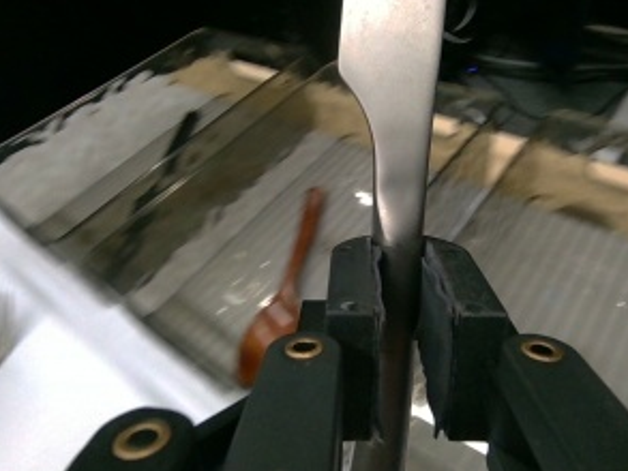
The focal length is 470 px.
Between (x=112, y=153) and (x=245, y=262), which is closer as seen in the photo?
(x=245, y=262)

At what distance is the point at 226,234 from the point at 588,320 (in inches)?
10.56

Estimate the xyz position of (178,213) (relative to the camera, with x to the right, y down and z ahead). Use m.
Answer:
(-0.094, -0.016, 0.336)

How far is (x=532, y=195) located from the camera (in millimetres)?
348

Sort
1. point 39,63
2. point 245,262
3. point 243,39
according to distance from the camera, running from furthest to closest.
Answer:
1. point 39,63
2. point 243,39
3. point 245,262

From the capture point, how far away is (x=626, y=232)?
31.0cm

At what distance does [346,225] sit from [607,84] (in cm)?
159.6

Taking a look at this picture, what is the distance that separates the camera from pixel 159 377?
1.029 ft

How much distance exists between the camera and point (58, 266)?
0.41 meters

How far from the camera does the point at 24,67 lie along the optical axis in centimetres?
58.5

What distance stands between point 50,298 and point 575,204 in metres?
0.41

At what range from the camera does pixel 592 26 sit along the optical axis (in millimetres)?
1726

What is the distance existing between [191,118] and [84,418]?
32.5 cm

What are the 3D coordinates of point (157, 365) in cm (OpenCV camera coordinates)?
(-10.5, 8.7, 32.1)

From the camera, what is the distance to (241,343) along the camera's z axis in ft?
1.05

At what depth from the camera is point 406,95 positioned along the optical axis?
0.08 m

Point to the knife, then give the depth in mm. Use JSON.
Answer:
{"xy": [393, 112], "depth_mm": 84}

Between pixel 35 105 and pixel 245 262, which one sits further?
pixel 35 105
